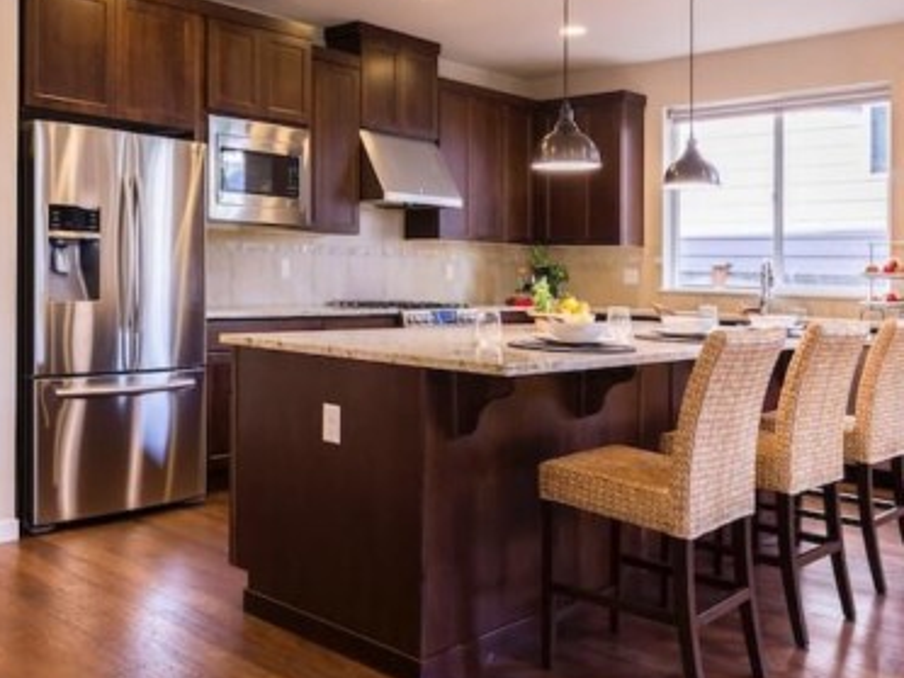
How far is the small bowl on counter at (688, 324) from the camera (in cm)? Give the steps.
Endpoints: (660, 323), (717, 325)
Physical size: about 22.4 cm
Apparent size = sqrt((717 - 660)^2 + (325 - 323)^2) = 57 px
Focal length: about 980 px
Distance from the camera = focal length * physical size / apparent size = 980 * 22.4 / 57 = 385.1 cm
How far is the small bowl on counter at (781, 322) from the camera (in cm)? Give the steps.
Endpoints: (749, 322), (806, 322)
Physical size: about 25.0 cm
Apparent size = 806 - 749 = 57 px
Distance from the camera = focal length * physical size / apparent size = 980 * 25.0 / 57 = 429.8 cm
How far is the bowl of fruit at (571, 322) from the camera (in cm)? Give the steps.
Endpoints: (534, 322), (605, 322)
Physical size: about 20.7 cm
Apparent size = 605 - 534 = 71 px
Distance from the camera = focal length * physical size / apparent size = 980 * 20.7 / 71 = 285.7 cm
